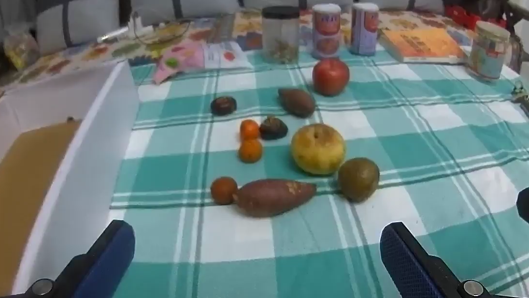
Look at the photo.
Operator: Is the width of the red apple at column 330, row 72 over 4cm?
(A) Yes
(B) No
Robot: (A)
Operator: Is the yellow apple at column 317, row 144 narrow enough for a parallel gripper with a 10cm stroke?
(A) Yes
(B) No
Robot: (A)
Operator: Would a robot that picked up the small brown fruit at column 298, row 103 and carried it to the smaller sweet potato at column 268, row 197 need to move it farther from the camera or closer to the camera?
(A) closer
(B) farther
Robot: (A)
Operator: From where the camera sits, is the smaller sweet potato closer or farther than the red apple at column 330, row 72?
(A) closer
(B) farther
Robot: (A)
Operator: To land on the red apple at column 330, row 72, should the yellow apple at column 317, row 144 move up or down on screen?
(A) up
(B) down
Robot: (A)
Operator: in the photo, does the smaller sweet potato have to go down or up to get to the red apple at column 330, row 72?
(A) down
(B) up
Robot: (B)
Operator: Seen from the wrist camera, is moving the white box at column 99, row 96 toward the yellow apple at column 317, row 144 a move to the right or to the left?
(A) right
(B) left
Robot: (A)
